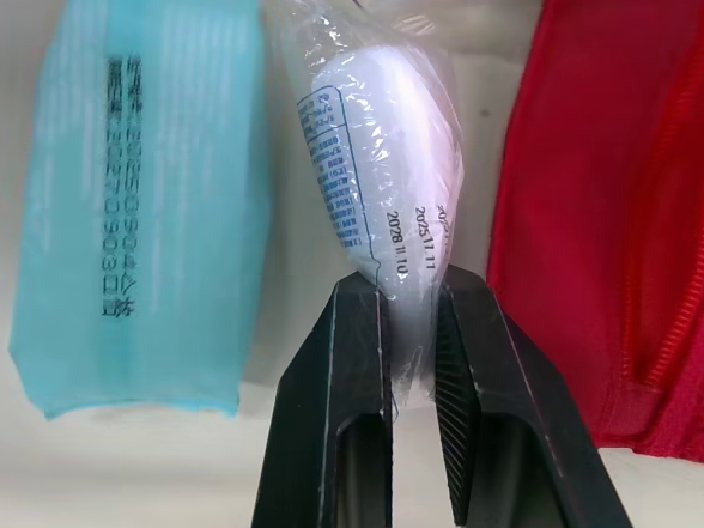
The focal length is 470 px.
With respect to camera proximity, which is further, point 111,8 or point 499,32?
point 499,32

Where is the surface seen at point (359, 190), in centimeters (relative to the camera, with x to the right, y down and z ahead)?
(0.1, -1.3, 8.0)

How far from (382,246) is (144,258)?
1.78 inches

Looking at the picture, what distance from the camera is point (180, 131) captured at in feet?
0.287

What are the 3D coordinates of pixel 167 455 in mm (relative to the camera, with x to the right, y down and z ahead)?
(-42, 43, 105)

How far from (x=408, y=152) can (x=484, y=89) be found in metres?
0.044

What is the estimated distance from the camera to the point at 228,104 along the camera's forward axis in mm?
87

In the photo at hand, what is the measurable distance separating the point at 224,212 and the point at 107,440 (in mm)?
60

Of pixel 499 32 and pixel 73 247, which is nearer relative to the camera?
pixel 73 247

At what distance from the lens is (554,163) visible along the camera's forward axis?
10.9 centimetres

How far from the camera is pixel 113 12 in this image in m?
0.083

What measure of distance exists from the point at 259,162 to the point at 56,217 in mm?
38

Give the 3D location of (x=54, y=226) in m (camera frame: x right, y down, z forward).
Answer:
(-0.054, -0.007, 0.084)

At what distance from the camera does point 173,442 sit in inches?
4.15

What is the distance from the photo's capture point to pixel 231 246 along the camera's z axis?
88mm

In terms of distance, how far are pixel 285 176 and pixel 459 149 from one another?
39 mm

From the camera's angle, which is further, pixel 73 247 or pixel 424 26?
pixel 424 26

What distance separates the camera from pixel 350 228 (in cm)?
8.2

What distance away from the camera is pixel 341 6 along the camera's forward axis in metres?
0.104

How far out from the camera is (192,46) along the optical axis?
0.087m

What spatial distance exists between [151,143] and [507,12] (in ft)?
0.285
